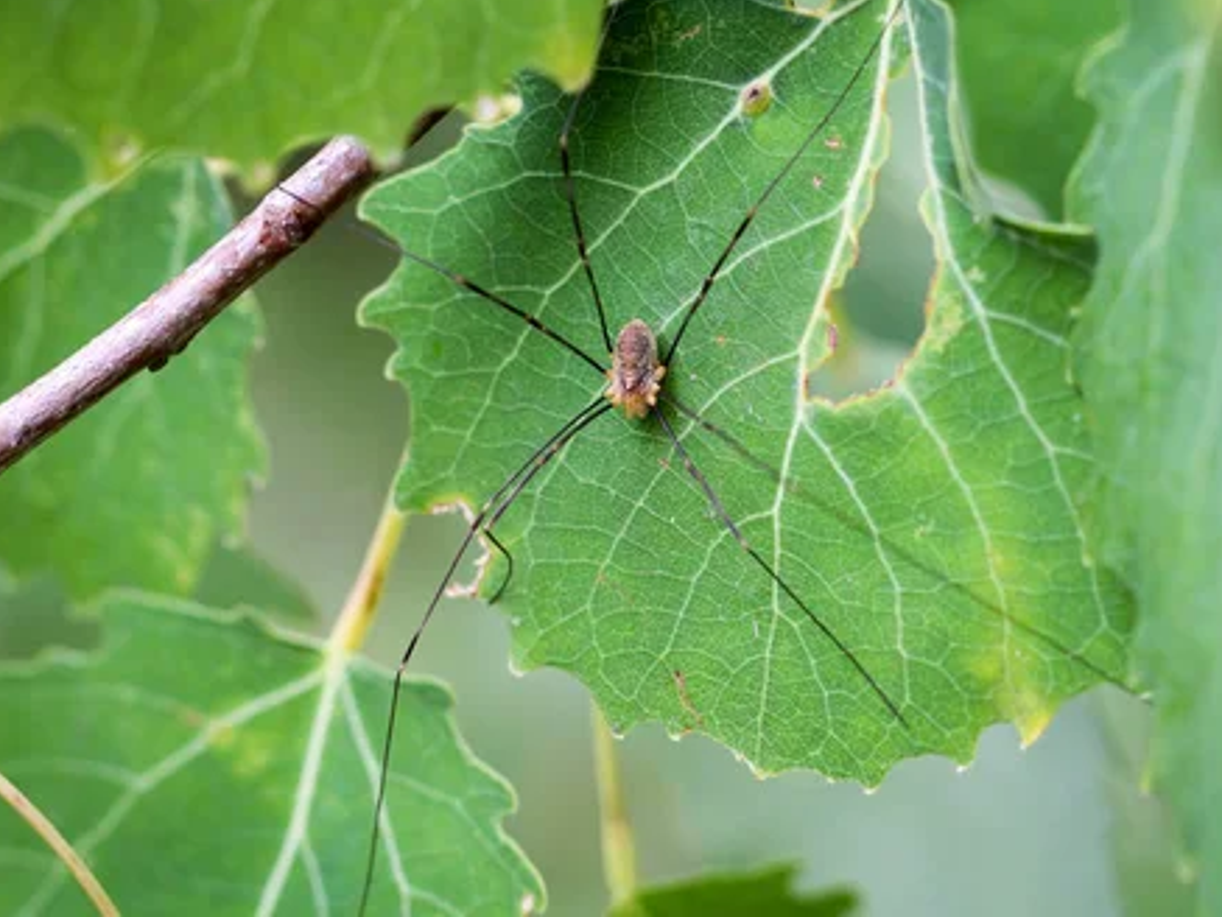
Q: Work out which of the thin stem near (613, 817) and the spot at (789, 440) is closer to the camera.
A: The spot at (789, 440).
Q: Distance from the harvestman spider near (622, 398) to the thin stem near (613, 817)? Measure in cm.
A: 4 cm.
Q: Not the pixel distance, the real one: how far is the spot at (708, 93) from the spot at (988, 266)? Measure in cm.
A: 2 cm.
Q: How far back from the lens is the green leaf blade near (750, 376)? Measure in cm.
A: 14 cm.
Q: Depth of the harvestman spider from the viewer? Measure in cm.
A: 14 cm.
